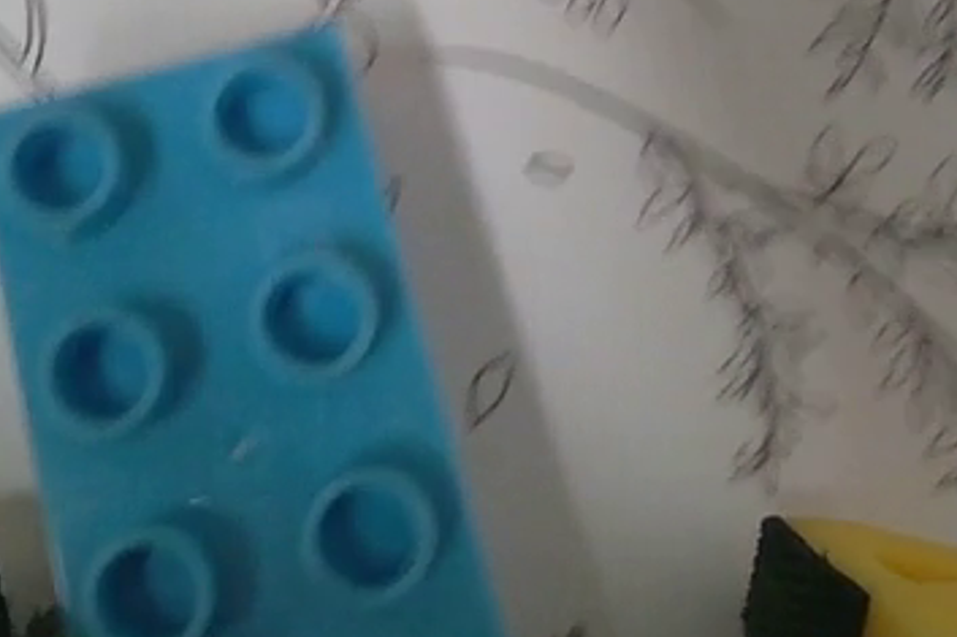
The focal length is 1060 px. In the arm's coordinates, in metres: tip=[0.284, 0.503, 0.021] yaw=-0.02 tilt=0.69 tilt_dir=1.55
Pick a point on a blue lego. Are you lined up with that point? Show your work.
Blue lego: at (237, 527)
Where the gripper would land if lowered straight down: (379, 576)
Error right in the picture ~ -0.011 m
Error up in the picture ~ 0.006 m
Picture right, in the arm's axes = (cos(yaw), sin(yaw)) = (cos(-0.02), sin(-0.02)) = (1.000, -0.020)
Picture up, in the arm's axes = (-sin(yaw), cos(yaw)) = (0.020, 1.000)
Move = error right * picture right + error up * picture up = -0.011 * (1.000, -0.020) + 0.006 * (0.020, 1.000) = (-0.011, 0.006) m
New position = tip + move = (0.284, 0.503) + (-0.011, 0.006) = (0.273, 0.509) m
Length of the move = sqrt((-0.011)**2 + 0.006**2) = 0.013 m
Lined up (within 0.02 m)? 0.013 < 0.02, so yes
